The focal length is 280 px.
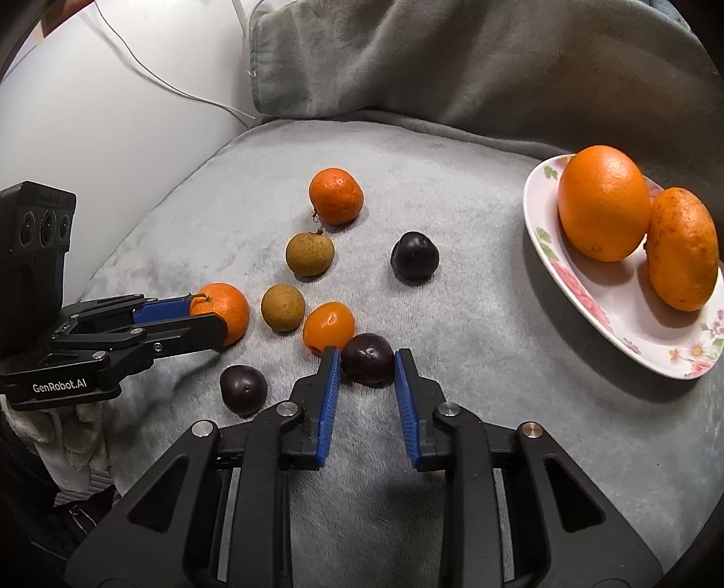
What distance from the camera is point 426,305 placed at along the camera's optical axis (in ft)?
0.471

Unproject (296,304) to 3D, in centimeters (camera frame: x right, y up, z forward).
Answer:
(-3.6, -1.0, 14.4)

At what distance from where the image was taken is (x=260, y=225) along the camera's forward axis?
0.714ft

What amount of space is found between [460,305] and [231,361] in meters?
0.131

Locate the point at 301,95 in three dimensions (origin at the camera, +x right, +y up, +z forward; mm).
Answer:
(-90, 274, 327)

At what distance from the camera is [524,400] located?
102mm

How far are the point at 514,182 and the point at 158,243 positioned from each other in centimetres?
35.8

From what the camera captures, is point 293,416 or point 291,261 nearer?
point 293,416

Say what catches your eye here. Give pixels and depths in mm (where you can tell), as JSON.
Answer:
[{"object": "flowered plate", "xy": [602, 311], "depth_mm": 97}, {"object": "small mandarin", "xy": [328, 327], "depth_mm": 130}, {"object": "dark plum", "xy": [368, 358], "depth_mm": 116}, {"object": "cable", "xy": [135, 59]}]

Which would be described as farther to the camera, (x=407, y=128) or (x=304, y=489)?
(x=407, y=128)

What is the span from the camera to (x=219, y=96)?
0.330m

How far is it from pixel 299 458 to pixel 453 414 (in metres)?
0.047

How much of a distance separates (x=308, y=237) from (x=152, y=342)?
0.107 metres

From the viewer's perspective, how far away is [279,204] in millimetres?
230

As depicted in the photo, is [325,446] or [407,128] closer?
[325,446]

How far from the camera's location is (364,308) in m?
0.151

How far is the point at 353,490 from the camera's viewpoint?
9.3cm

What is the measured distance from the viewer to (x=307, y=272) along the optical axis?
165mm
